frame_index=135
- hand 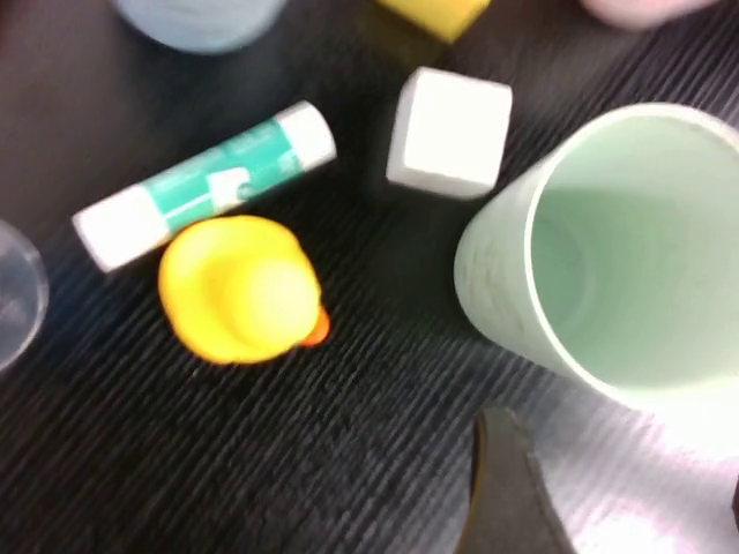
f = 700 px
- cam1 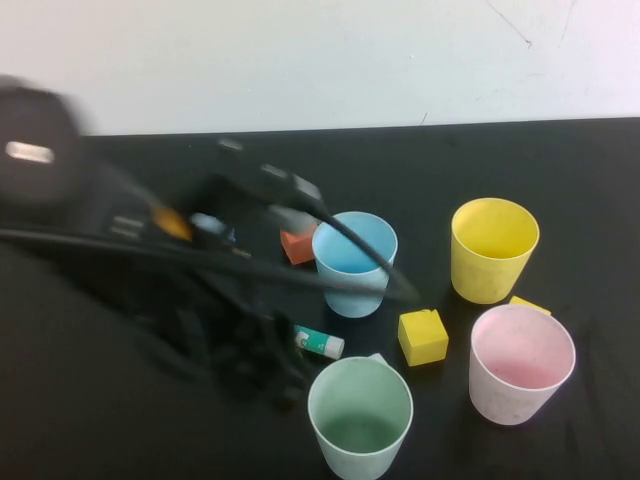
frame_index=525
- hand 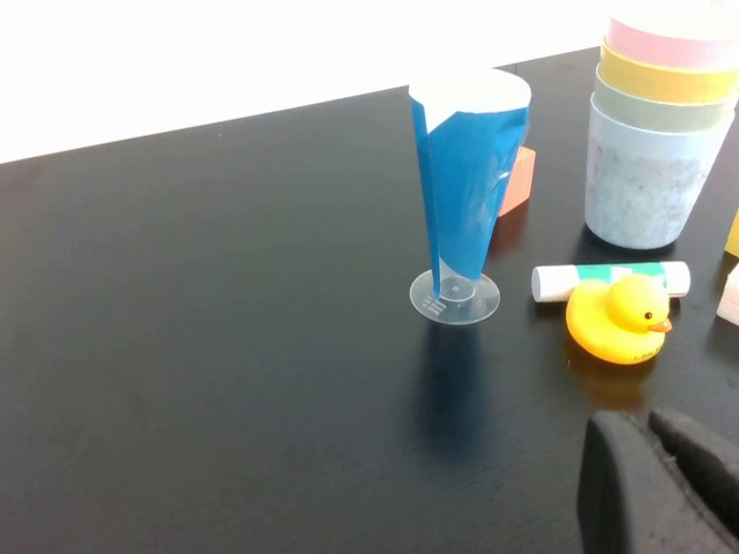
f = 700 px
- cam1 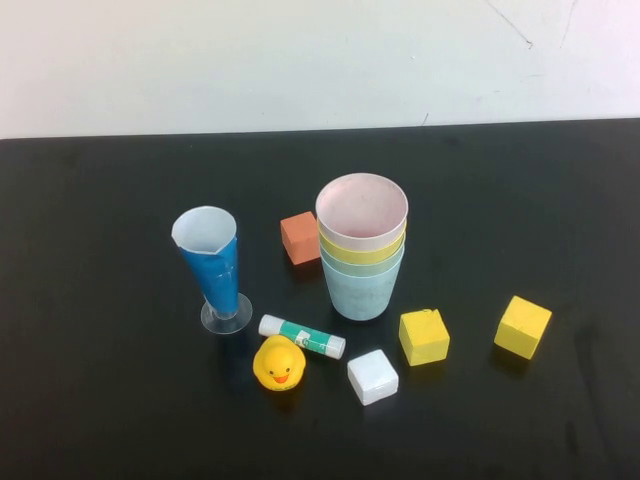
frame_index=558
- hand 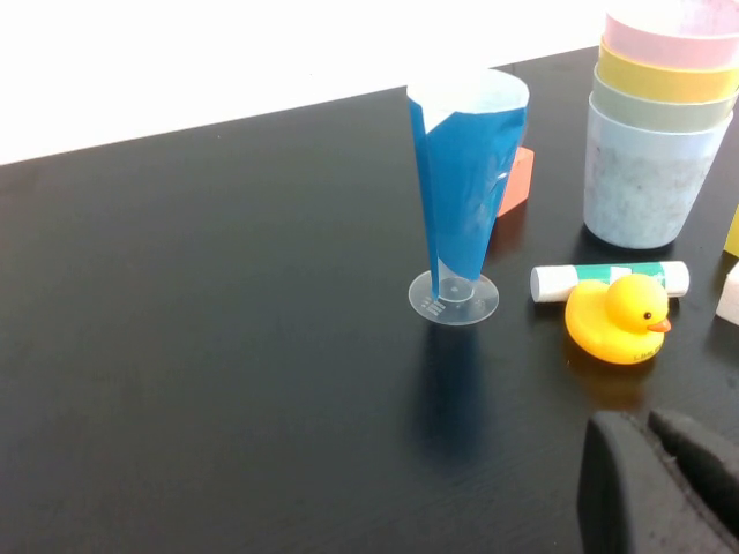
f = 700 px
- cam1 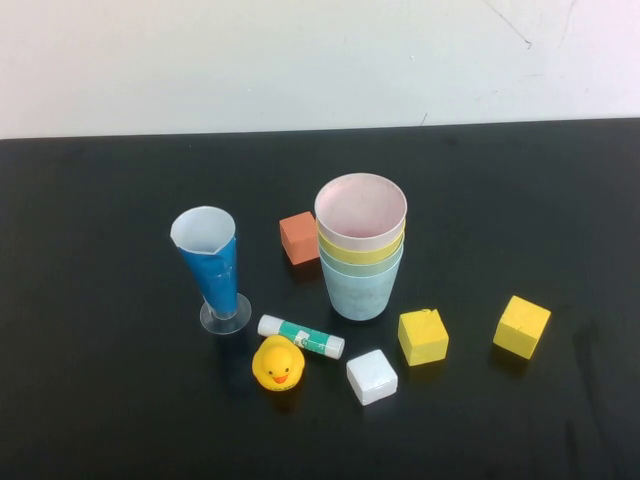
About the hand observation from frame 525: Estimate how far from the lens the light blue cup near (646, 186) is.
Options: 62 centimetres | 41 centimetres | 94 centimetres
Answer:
41 centimetres
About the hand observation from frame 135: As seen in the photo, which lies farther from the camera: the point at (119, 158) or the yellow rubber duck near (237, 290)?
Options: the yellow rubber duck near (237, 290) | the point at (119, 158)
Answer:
the point at (119, 158)
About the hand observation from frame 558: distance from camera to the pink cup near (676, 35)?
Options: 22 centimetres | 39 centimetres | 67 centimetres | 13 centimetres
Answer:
39 centimetres
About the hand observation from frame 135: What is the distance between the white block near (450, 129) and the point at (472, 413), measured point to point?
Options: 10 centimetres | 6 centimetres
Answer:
10 centimetres
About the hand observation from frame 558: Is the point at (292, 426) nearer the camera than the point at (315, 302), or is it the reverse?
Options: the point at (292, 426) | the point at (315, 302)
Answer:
the point at (292, 426)
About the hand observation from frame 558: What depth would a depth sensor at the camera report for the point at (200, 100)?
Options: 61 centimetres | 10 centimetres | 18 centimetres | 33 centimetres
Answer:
61 centimetres
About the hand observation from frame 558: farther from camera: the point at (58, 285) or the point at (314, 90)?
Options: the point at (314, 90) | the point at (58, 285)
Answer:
the point at (314, 90)
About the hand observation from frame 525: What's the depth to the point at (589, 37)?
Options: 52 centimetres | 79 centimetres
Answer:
79 centimetres
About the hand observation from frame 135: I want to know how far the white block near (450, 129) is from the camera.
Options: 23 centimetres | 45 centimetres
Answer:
23 centimetres
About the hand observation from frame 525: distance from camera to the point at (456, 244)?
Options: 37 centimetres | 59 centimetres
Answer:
37 centimetres
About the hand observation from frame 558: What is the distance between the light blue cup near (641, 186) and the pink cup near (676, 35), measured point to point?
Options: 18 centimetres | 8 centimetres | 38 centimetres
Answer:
8 centimetres
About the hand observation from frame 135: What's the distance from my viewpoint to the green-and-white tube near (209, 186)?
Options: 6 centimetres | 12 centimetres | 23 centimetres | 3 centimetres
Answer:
23 centimetres
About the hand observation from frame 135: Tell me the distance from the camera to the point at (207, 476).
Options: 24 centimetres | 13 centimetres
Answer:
24 centimetres
